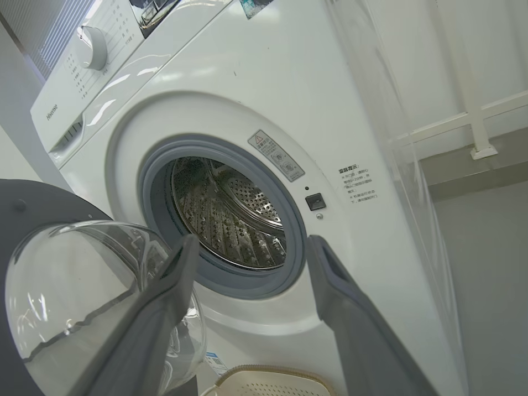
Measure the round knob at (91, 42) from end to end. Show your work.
Physical span ≈ 5.3 cm
Edges: (89, 68), (93, 27)
Span in pixels = sqrt((93 - 89)^2 + (68 - 27)^2) = 41 px
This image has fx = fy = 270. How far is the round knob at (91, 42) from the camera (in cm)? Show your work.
Depth = focal length * physical span / span in pixels = 270 * 5.3 / 41 = 34.9 cm
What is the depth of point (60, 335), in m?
0.25
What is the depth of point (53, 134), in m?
0.53
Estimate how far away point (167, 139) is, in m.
0.40
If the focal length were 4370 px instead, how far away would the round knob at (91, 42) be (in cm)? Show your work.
Depth = focal length * physical span / span in pixels = 4370 * 5.3 / 41 = 564.9 cm
